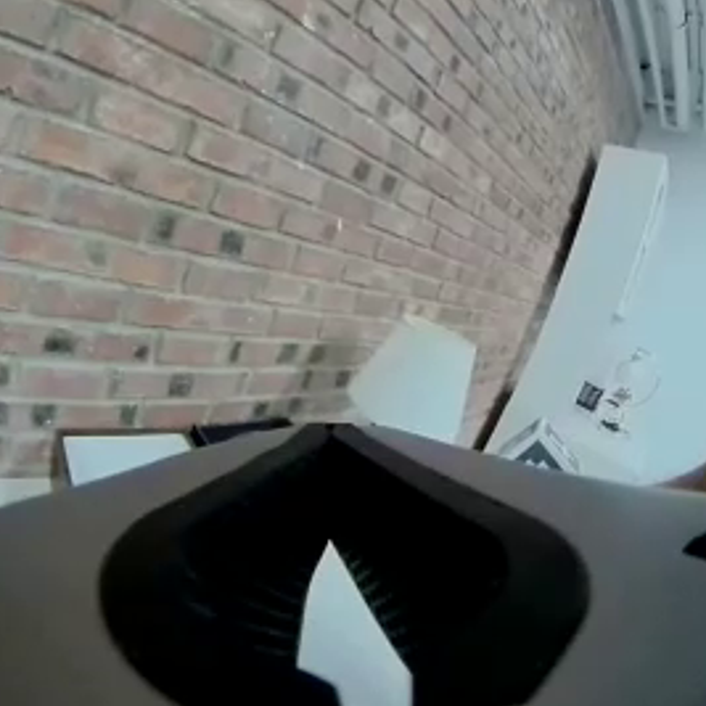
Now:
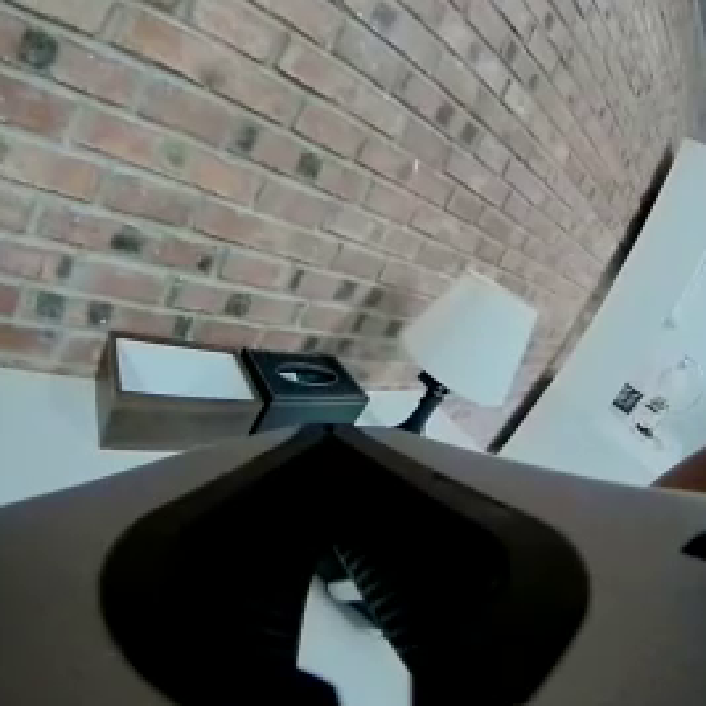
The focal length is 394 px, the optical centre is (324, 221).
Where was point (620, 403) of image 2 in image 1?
[582, 401]
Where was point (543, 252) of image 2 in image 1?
[480, 278]
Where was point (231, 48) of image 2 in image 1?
[138, 144]
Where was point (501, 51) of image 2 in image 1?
[409, 101]
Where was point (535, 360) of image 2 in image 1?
[492, 378]
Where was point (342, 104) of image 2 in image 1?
[257, 179]
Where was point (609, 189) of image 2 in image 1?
[537, 206]
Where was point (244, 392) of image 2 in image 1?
hidden
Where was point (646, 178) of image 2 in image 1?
[573, 187]
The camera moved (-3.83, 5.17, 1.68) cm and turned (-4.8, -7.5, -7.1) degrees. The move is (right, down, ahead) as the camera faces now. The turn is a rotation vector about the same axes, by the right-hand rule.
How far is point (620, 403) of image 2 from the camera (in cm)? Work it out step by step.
Same point in image 1: (582, 401)
Lens distortion: too large to triangulate
Estimated depth ≈ 154.9 cm
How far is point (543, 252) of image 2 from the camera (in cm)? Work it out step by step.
Same point in image 1: (480, 278)
Lens distortion: too large to triangulate
Estimated depth ≈ 106.6 cm
